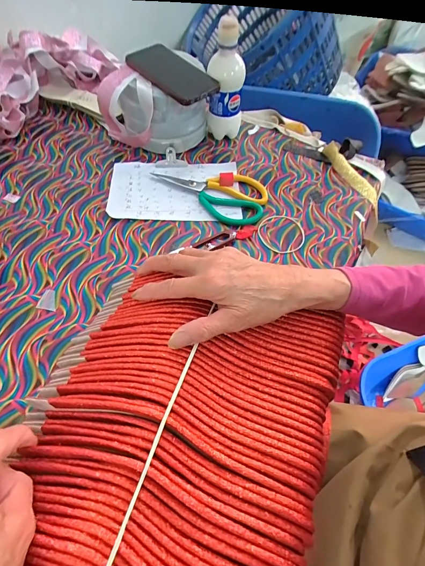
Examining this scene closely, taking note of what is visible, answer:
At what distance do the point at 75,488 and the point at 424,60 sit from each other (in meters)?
2.04

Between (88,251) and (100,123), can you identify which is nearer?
(88,251)

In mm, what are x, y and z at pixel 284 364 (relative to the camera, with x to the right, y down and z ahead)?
(71, 79, 294)

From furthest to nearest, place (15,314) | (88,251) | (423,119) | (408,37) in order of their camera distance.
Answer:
(408,37)
(423,119)
(88,251)
(15,314)

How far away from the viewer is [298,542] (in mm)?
230

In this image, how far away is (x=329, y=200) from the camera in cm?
51.1

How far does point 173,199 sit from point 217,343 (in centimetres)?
28.4

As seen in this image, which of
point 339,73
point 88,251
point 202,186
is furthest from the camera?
point 339,73

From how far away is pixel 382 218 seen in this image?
4.432 feet

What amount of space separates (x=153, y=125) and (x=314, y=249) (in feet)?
1.11

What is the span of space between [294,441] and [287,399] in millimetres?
35

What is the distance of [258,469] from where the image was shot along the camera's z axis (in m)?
0.25

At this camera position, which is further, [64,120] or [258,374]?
[64,120]

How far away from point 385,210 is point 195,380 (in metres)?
1.38

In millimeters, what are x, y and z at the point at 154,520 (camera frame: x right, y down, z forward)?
(-43, 177, 224)

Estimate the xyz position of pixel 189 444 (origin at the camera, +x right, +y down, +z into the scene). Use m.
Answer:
(-0.019, 0.134, 0.250)

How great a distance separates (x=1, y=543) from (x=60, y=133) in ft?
1.96

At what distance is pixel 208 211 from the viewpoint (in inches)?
18.91

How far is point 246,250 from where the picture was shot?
0.45 meters

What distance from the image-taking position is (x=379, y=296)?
0.31 meters

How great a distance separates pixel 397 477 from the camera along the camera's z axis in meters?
0.34

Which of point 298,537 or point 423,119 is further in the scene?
point 423,119

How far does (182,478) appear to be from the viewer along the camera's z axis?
238 mm
